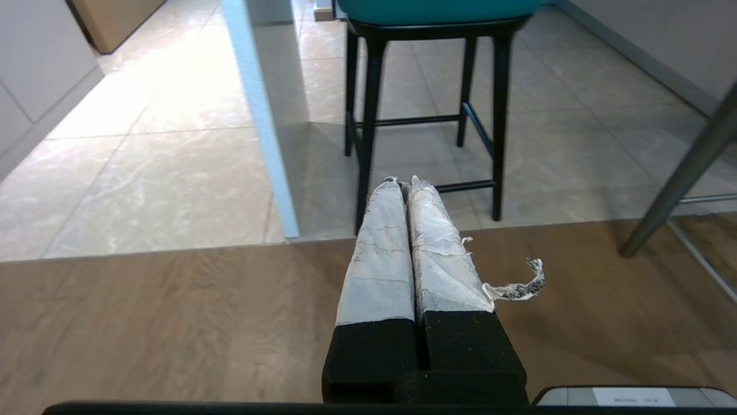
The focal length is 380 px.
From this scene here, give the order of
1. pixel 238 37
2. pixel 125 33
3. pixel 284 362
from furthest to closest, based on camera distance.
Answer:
pixel 125 33 > pixel 284 362 > pixel 238 37

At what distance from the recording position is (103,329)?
856 millimetres

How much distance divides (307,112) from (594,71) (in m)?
1.340

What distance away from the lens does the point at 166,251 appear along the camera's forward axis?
1.009m

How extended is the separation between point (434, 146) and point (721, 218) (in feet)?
2.822

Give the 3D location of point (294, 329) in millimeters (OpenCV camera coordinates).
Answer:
(-166, 268, 847)

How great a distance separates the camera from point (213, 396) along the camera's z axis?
749 mm

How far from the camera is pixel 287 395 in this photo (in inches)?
29.46

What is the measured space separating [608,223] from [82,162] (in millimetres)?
1719

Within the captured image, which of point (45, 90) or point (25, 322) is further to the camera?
point (45, 90)

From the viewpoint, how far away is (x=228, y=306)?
0.890 meters

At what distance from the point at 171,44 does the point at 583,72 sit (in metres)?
2.134

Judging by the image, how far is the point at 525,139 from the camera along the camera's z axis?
134.3 cm

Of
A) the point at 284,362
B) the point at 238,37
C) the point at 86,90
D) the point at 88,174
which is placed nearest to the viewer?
the point at 238,37

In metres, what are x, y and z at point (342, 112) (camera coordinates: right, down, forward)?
(-0.101, -0.396, 1.493)

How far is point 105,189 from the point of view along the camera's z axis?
3.915 ft

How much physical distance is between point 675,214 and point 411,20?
982 millimetres

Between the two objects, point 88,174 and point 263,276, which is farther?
point 88,174

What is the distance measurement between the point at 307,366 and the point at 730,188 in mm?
1357

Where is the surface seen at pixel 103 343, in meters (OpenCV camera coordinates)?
(-0.594, 0.297, 0.832)

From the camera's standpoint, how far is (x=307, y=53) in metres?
1.910

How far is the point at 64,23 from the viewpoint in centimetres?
155.5
